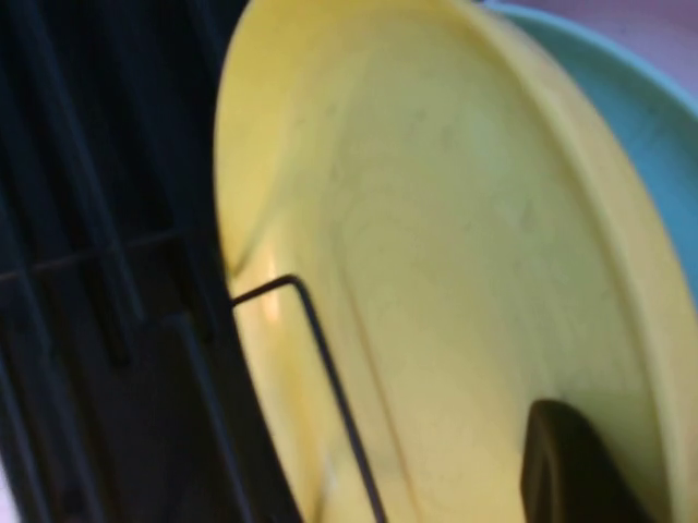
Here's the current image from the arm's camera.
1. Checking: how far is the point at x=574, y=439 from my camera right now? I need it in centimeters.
About 9.8 centimeters from the camera.
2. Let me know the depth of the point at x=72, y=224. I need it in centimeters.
Looks like 24.3 centimeters.
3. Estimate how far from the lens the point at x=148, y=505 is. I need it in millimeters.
236 millimeters from the camera.
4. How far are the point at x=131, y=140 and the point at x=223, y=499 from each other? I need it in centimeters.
Estimated: 14.1 centimeters.
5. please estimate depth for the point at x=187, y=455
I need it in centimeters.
24.4 centimeters from the camera.
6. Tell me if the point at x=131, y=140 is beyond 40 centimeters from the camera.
No
